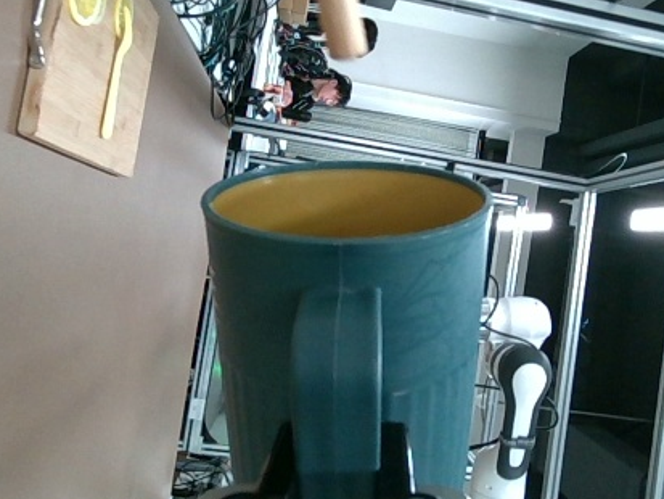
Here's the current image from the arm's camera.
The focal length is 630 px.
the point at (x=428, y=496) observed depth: 12.1 centimeters.
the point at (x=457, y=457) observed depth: 16.9 centimeters.
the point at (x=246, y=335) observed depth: 15.3 centimeters.
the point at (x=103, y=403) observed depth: 103.0 centimeters.
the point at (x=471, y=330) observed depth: 15.6 centimeters.
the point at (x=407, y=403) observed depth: 15.0 centimeters.
